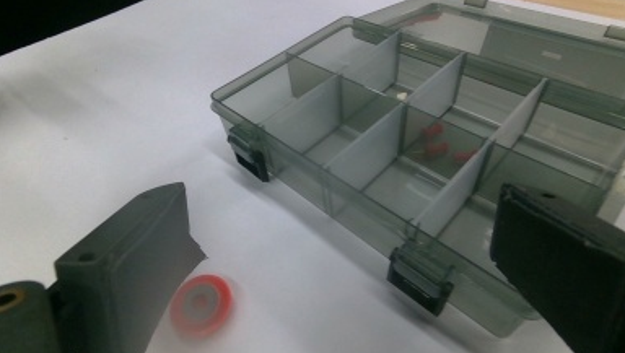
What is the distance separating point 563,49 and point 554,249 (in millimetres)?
269

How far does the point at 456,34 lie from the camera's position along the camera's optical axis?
304 mm

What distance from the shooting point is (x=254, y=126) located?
0.624 feet

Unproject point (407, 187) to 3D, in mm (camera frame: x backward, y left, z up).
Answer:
(-203, -54, -6)

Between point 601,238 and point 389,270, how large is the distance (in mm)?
97

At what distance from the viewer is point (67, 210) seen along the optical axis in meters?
0.219

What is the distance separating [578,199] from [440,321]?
0.078 metres

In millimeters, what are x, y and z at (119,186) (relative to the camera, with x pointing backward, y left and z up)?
(-228, 126, -6)

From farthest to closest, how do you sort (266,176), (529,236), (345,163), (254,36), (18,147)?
1. (254,36)
2. (18,147)
3. (266,176)
4. (345,163)
5. (529,236)

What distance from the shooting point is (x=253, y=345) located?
6.08 inches

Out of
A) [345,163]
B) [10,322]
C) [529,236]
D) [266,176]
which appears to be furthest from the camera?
[266,176]

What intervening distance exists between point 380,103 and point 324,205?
2.68 inches

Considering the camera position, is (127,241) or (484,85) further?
(484,85)

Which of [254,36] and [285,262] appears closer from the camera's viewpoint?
[285,262]

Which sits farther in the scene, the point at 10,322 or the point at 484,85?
the point at 484,85

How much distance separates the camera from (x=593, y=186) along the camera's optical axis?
0.473 feet

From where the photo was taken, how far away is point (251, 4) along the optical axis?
1.315 ft

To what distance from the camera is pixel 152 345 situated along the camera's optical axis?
0.158m

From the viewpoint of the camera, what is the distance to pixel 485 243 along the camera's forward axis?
0.574 ft

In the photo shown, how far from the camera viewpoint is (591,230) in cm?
6.8

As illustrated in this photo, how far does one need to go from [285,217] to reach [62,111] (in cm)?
23.2

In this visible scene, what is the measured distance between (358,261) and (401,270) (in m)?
0.033

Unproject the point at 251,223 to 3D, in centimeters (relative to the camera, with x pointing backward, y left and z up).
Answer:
(-19.8, 3.4, -2.6)
